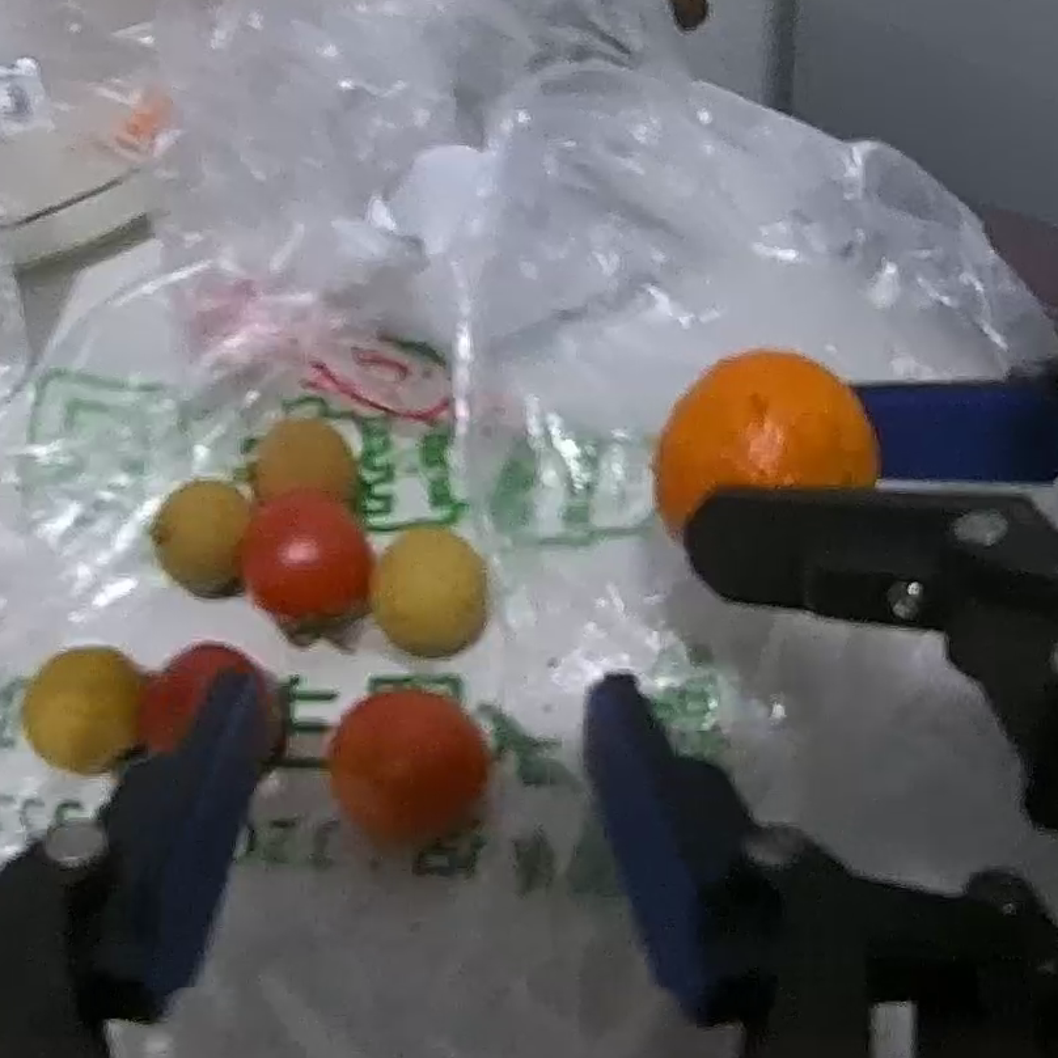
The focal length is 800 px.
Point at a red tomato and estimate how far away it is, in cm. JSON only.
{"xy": [410, 762], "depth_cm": 12.1}
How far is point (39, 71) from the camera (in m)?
0.274
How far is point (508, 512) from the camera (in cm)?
18.4
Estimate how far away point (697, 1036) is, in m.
0.104
